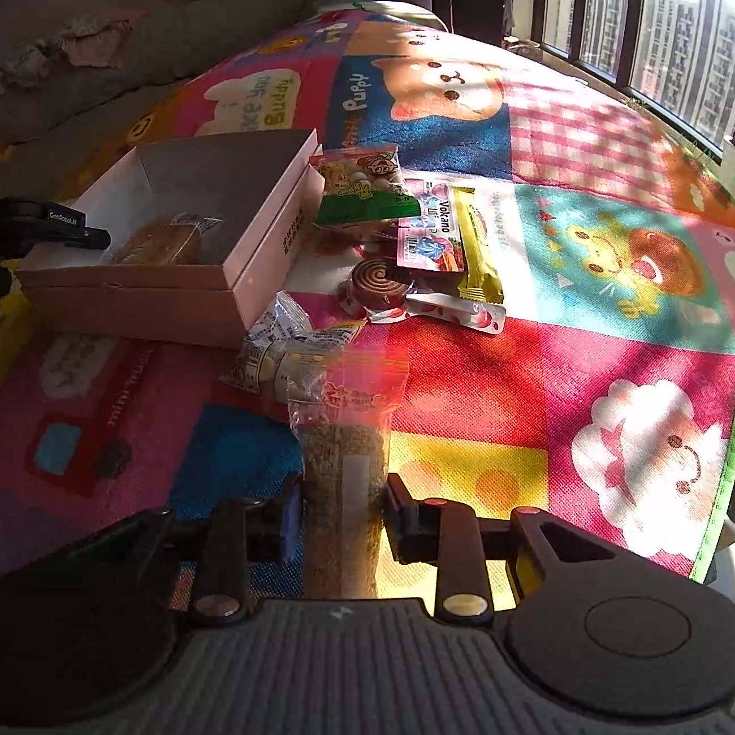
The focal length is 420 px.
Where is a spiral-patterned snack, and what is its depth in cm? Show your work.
Pixel: (380, 286)
Endpoints: (353, 288), (409, 279)
Size in the image = √((409 - 353)² + (288 - 279)²) = 57 px
Real size ≈ 3.9 cm
Distance = focal length × real size / size in the image = 420 × 3.9 / 57 = 28.7 cm
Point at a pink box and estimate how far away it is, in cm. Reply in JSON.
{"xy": [255, 182], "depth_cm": 35.9}
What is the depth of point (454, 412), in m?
0.232
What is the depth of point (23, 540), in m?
0.195
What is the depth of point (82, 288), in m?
0.247
